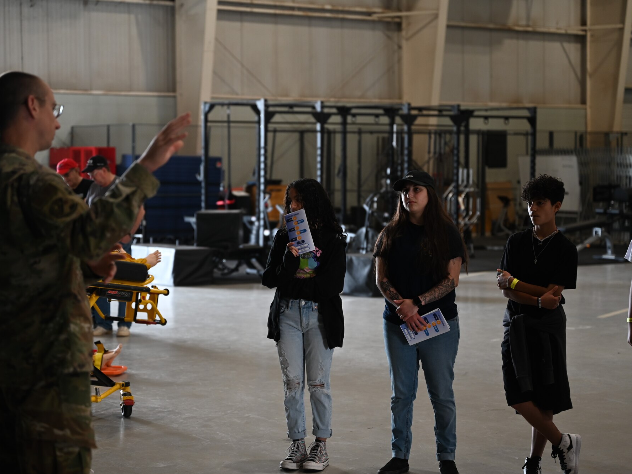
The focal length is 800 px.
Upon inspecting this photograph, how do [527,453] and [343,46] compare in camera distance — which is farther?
[343,46]

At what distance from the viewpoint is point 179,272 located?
11710 millimetres

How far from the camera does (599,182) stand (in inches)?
767

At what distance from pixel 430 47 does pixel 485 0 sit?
2.96 m

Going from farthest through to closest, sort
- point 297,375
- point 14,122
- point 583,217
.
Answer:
1. point 583,217
2. point 297,375
3. point 14,122

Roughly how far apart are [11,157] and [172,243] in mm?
14949

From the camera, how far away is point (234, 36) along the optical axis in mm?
18719

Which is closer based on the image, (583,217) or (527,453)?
(527,453)

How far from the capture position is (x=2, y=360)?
6.74 feet

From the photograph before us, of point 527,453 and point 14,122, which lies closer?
point 14,122

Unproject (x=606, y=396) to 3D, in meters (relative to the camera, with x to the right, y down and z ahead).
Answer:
(2.01, 1.11, 5.59)

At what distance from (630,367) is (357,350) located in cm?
226

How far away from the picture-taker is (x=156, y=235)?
1611 cm

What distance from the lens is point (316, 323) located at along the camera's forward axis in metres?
4.02

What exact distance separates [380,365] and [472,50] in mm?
16247

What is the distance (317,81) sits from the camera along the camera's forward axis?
64.5 ft

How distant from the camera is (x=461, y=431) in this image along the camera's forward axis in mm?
4773

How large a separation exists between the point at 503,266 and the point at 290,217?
41.8 inches

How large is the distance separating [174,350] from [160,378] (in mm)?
1082

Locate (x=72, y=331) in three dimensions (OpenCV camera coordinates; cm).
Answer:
(-62, 24, 205)

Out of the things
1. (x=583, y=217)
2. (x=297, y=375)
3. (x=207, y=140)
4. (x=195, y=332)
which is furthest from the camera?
(x=583, y=217)

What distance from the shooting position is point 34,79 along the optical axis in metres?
2.12

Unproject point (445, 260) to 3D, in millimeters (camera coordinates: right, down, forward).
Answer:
(618, 110, 3843)
